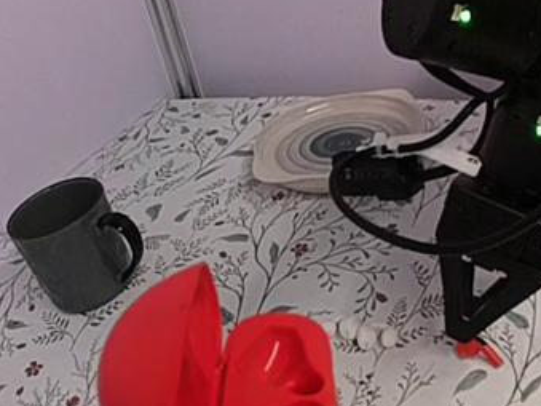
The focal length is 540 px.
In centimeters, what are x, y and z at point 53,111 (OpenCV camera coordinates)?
(-28.2, -11.9, 66.5)

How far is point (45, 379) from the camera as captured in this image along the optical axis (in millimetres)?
386

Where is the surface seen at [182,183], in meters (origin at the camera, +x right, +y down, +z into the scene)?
(-0.098, -0.022, 0.601)

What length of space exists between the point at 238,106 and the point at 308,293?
0.40m

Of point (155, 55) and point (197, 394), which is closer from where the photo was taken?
point (197, 394)

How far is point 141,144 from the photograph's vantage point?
72.1 centimetres

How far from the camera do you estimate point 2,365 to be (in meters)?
0.41

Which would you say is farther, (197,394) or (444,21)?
(444,21)

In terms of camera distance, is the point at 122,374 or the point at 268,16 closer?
the point at 122,374

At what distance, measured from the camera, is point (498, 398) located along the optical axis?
0.953 feet

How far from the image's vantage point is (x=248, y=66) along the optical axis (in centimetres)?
80.4

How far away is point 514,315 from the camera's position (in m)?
0.34

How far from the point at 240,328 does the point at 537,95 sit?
20.6 cm

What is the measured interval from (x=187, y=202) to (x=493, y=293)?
352 mm

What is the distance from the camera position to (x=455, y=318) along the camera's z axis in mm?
303

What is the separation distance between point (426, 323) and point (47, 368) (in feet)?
0.96

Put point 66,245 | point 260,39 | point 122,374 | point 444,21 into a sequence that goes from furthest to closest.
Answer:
point 260,39 > point 66,245 > point 444,21 > point 122,374

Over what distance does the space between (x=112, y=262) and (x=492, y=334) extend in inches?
11.80

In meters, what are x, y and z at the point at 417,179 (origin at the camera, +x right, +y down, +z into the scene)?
(0.083, -0.013, 0.302)

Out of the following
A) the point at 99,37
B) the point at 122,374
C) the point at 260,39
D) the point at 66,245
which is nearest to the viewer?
the point at 122,374

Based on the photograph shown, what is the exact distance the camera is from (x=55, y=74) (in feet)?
2.15

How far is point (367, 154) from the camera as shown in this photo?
0.30 metres

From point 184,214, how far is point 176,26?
39.6 centimetres
